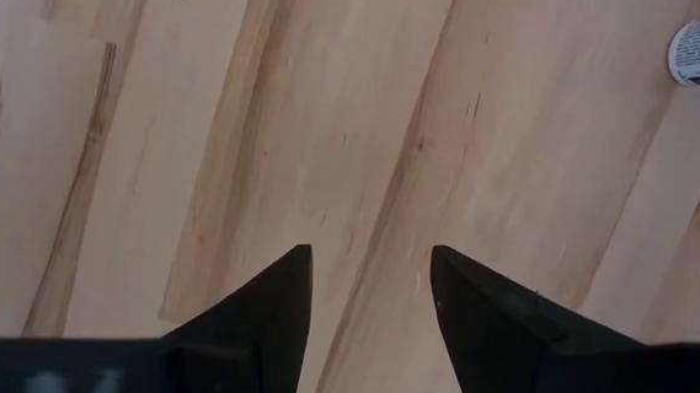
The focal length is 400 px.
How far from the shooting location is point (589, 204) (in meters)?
0.229

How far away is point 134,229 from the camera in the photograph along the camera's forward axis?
0.192 m

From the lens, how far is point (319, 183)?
0.203 m

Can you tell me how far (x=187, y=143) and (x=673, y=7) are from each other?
26.4cm

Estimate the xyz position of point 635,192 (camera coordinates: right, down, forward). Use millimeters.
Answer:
(165, -3, 232)

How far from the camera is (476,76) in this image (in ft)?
0.675

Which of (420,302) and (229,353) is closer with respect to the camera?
(229,353)

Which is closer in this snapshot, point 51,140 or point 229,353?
point 229,353

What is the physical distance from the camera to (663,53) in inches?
8.65

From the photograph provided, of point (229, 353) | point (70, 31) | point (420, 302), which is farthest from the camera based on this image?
point (420, 302)

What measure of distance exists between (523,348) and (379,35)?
167 millimetres

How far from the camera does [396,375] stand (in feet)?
0.751

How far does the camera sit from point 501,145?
0.704 ft

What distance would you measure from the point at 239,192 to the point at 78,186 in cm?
7.5

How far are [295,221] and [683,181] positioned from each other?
0.227 m

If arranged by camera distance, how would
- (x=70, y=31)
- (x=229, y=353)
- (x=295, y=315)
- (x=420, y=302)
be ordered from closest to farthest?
(x=229, y=353) → (x=295, y=315) → (x=70, y=31) → (x=420, y=302)

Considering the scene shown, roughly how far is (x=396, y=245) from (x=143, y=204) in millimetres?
130

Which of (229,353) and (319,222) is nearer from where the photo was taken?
(229,353)

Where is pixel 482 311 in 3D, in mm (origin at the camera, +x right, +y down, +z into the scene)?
(26, 22, 78)

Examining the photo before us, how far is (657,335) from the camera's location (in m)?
0.253

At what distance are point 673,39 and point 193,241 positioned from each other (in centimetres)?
27.7

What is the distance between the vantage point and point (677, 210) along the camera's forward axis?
23.9cm

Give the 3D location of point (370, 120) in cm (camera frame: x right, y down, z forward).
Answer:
(1.0, -3.8, 20.1)
